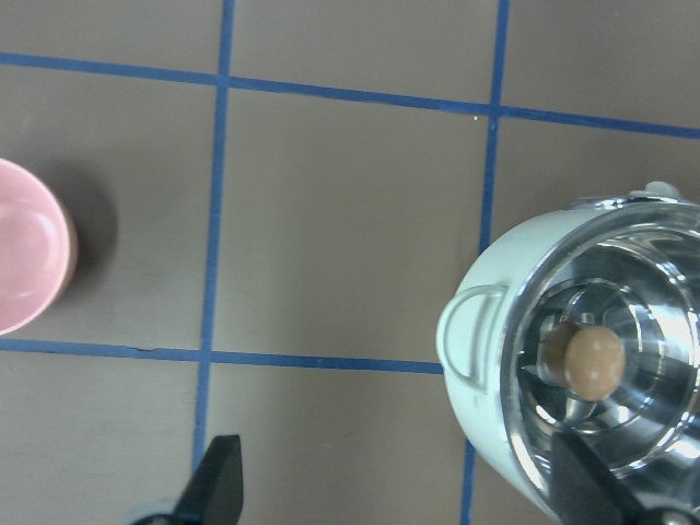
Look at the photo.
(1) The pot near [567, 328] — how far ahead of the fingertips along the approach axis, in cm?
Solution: About 25.0 cm, forward only.
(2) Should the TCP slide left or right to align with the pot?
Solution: Right, that's it.
